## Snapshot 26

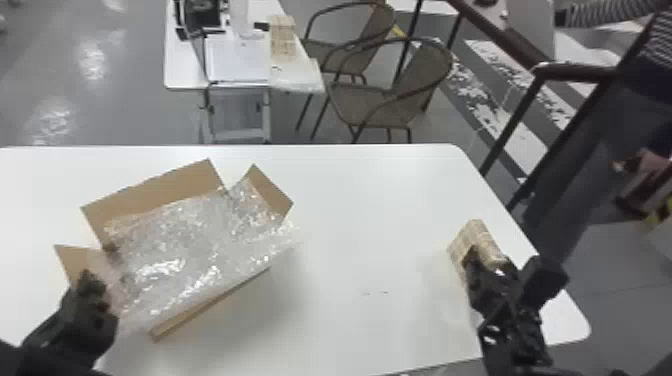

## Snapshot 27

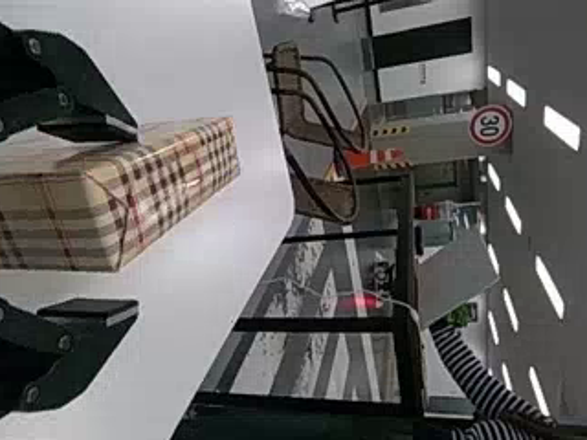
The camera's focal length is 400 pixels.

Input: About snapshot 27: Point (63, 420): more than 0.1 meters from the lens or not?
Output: yes
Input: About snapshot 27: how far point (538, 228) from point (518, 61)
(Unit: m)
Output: 2.73 meters
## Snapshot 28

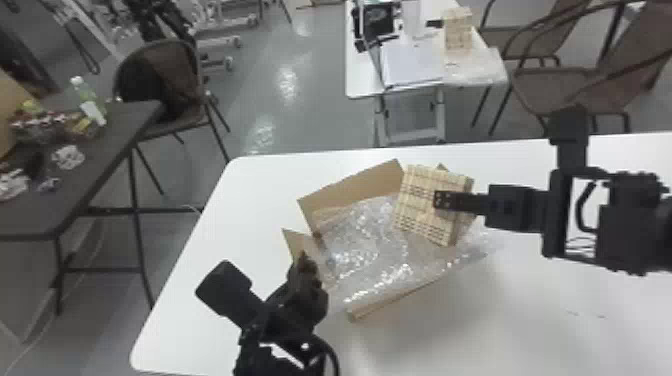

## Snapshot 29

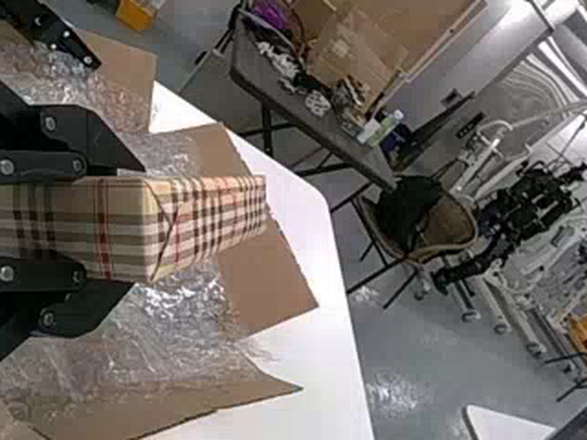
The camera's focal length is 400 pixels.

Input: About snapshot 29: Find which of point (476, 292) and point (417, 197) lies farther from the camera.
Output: point (476, 292)
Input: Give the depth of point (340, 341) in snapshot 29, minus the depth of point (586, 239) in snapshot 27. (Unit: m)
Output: -3.69 meters
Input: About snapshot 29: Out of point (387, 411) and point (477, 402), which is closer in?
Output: point (387, 411)
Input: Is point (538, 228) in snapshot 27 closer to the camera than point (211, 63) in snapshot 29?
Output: no
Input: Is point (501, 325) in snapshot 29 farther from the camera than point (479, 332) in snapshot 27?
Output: no
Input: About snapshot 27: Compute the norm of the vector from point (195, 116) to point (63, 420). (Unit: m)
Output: 0.26 meters
